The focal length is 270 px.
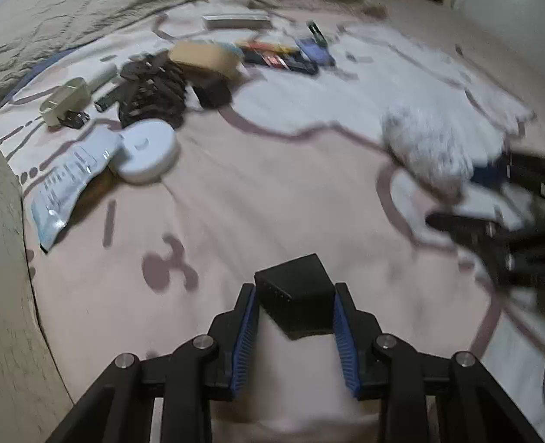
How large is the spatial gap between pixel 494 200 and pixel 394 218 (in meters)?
0.103

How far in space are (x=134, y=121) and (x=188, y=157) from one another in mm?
65

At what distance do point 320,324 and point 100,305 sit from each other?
4.60 inches

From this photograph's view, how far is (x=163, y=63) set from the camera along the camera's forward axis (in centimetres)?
17.3

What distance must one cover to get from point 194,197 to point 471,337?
180mm

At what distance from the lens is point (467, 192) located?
6.39 inches

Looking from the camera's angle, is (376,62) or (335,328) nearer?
(335,328)

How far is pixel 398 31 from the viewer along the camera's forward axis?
0.371 metres

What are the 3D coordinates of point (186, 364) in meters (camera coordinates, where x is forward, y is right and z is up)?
(0.068, -0.026, -0.042)

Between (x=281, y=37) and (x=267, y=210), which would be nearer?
(x=267, y=210)

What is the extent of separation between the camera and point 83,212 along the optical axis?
15.1 centimetres

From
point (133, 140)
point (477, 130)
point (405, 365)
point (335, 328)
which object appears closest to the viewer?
point (405, 365)

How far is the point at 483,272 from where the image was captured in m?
0.126

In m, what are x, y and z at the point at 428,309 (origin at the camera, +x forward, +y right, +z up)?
(0.118, 0.082, -0.046)

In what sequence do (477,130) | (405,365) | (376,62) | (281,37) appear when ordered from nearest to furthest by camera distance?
(405,365) → (477,130) → (376,62) → (281,37)

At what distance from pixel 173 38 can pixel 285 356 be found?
398 millimetres

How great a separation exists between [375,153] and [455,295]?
0.371ft

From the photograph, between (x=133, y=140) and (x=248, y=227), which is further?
(x=133, y=140)

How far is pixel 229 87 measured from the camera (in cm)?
22.2

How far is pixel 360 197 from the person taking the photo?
15.7cm

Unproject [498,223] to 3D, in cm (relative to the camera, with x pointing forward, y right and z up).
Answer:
(12.6, 14.4, -0.1)

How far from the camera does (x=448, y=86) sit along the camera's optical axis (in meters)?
0.254

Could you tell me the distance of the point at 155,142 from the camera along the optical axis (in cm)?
16.9
